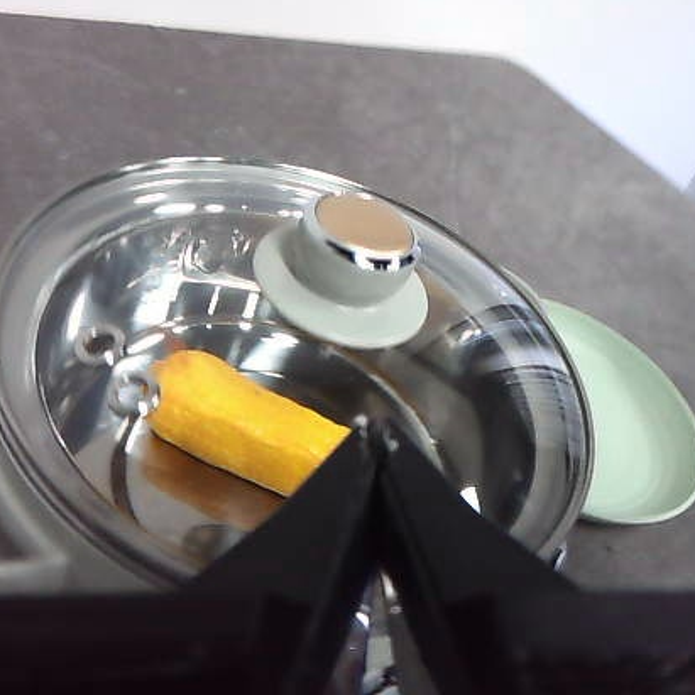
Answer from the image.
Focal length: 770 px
| the corn seen at x=247, y=421 horizontal side vs hand | Left. |
| tool tip to the corn seen at x=247, y=421 along axis | 15.7 centimetres. |
